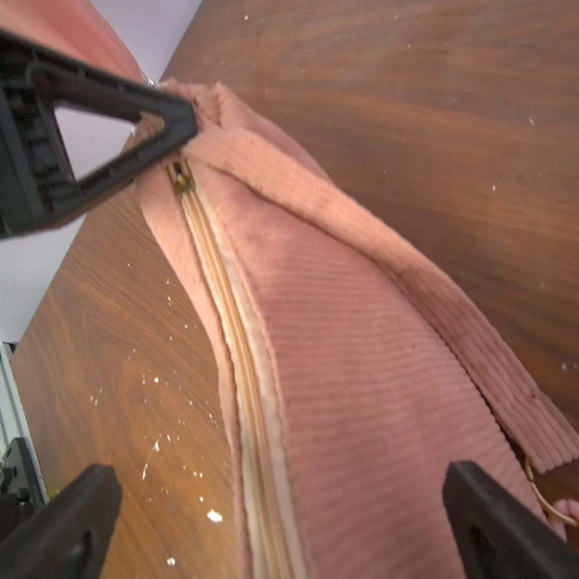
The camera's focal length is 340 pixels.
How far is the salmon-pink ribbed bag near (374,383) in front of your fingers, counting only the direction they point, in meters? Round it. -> 0.04
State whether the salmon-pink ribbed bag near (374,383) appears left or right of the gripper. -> right
